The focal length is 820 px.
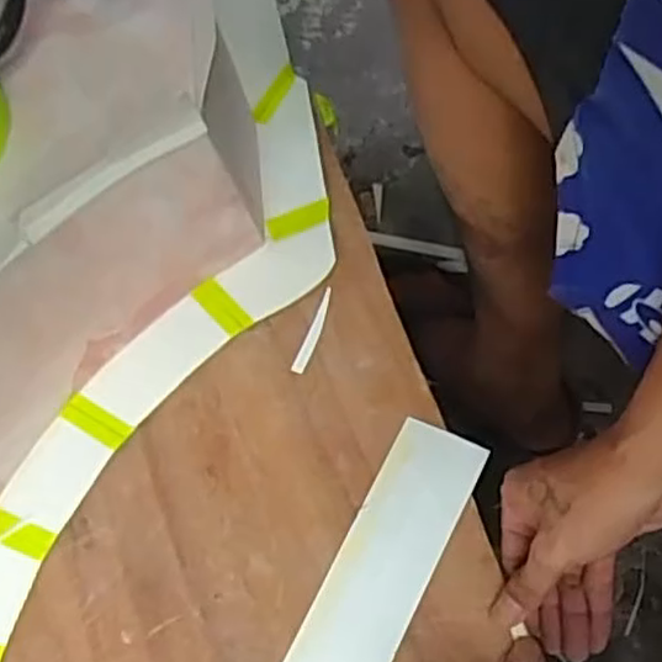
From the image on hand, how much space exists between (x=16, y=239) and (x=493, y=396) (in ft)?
1.20

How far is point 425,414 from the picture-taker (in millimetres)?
500

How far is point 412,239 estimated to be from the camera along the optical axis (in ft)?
2.73

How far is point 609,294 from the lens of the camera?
404 millimetres

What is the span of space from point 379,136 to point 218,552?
1.779 feet

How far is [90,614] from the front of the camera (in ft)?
1.56

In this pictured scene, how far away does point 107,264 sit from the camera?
1.583 ft

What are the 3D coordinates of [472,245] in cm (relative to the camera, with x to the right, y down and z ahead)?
(9.0, -5.3, 51.5)

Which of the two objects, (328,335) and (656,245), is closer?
(656,245)

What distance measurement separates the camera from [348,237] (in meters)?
0.56

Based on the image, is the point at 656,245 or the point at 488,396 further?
the point at 488,396

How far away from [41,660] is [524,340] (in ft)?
1.23

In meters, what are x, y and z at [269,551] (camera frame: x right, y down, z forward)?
(-0.035, 0.130, 0.477)

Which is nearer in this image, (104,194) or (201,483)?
(104,194)

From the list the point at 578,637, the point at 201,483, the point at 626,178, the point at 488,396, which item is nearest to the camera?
the point at 626,178

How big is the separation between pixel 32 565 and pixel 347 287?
254mm

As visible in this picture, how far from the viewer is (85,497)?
511 millimetres

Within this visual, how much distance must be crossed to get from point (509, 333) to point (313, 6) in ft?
1.86

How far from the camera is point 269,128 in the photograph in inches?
23.68

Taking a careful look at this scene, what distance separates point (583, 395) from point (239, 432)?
373mm

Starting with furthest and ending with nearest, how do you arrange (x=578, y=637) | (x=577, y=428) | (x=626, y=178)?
(x=577, y=428)
(x=578, y=637)
(x=626, y=178)

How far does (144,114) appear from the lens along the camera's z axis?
1.451 ft

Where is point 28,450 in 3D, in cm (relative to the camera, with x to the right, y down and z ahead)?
(-18.4, 7.5, 51.9)
